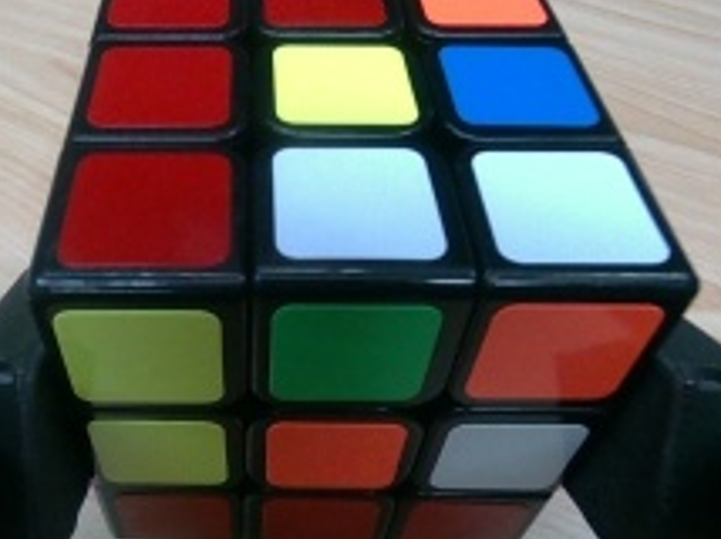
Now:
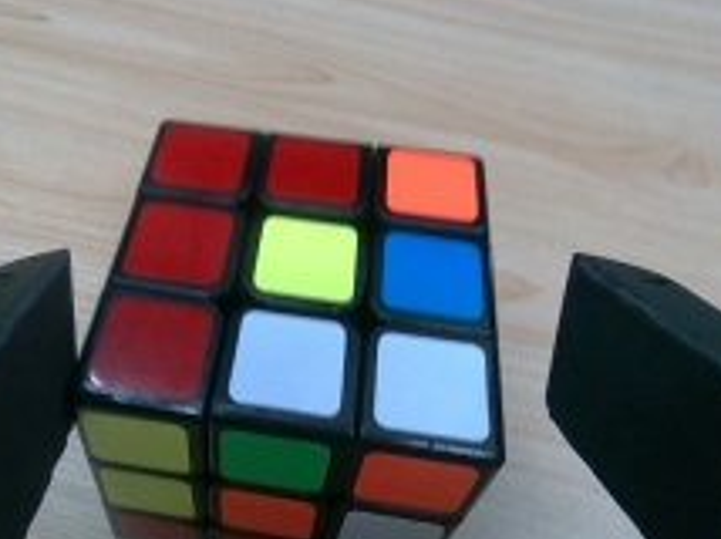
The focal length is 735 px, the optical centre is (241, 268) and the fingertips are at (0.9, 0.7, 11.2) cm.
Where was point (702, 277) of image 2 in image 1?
out of view
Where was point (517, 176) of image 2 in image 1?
[708, 184]
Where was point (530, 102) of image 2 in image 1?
[718, 109]
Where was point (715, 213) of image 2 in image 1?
out of view
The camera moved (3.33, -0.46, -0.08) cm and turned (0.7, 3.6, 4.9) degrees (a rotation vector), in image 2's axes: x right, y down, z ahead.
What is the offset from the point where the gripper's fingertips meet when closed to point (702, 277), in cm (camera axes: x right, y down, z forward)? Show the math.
In image 1: out of view, so can't triangulate
Estimated depth ≈ 17.9 cm
Right of the camera = (x - centre x) * depth / focal length = (702 - 241) * 17.9 / 735 = 11.2 cm
Down from the camera = (y - centre y) * depth / focal length = (277 - 268) * 17.9 / 735 = 0.2 cm
Offset = (right, down, depth) - fingertips = (11.2, 0.2, 17.9) - (0.9, 0.7, 11.2) = (10.3, -0.5, 6.7) cm
If I closed now, would that point be between the fingertips? no
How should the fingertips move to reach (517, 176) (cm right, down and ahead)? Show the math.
In image 1: (708, 184)
Lens distortion: small
Corrected for the turn = (708, 184) rotated by (-0.7, -3.6, -4.9) degrees = (637, 160)
Parallax in x = 637 - 517 = 120 px
Pixels from centre = 637 - 241 = 396 px
Depth = (focal length * move right - pixels from centre * move ahead) / parallax = (735 * 3.33 - 396 * (-0.08)) / 120 = (2447.55 - (-31.68)) / 120 = 2479.23 / 120 = 20.7 cm
Right of the camera = (x - centre x) * depth / focal length = (517 - 241) * 20.7 / 735 = 7.8 cm
Down from the camera = (y - centre y) * depth / focal length = (176 - 268) * 20.7 / 735 = -2.6 cm
Offset = (right, down, depth) - fingertips = (7.8, -2.6, 20.7) - (0.9, 0.7, 11.2) = (6.9, -3.3, 9.5) cm
If I closed now, would that point be between the fingertips? no
